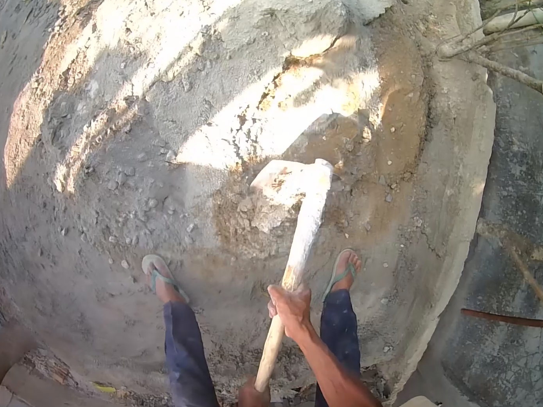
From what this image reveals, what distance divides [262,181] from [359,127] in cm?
33.3

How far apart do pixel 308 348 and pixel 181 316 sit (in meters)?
0.52

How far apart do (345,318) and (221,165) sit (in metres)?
0.66

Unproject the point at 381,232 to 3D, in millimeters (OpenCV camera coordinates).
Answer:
(453, 118, 927)

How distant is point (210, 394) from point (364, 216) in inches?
31.76

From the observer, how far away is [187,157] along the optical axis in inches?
27.27

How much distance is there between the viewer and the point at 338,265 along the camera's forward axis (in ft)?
3.02

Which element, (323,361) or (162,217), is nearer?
(323,361)

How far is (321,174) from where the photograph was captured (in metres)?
0.45

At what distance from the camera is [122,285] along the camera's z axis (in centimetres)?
83.3

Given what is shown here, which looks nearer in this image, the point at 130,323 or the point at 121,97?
the point at 121,97

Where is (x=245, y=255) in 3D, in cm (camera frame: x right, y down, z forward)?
(-9.1, 18.0, 83.3)

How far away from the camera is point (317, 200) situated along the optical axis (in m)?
0.46

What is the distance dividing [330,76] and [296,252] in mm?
470

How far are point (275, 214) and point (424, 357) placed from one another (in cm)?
186.6

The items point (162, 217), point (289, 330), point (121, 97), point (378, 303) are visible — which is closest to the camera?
point (289, 330)

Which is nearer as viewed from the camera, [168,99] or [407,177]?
[168,99]

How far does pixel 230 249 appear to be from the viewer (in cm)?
83.2

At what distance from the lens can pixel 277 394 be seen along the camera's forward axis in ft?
3.20

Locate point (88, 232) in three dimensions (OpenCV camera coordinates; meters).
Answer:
(-0.700, 0.103, 0.727)

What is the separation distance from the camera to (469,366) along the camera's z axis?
0.89 metres

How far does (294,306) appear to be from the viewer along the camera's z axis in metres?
0.43

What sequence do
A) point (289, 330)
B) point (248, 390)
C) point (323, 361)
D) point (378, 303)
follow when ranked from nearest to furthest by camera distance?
point (323, 361), point (289, 330), point (248, 390), point (378, 303)
